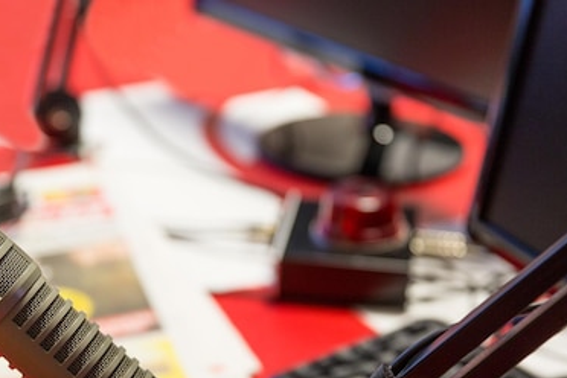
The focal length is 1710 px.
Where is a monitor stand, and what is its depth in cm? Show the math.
Position in the image: (361, 147)
Opposite edges: (259, 142), (462, 151)
Size in pixels = √((462 − 259)² + (151 − 142)²) = 203 px
Actual size ≈ 19.2 cm
Distance from the camera = focal length × actual size ÷ size in pixels = 1710 × 19.2 ÷ 203 = 161.7 cm
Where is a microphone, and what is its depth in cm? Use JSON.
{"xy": [60, 352], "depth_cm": 95.1}
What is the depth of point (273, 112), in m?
1.731
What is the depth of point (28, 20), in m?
1.989
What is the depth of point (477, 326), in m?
0.944
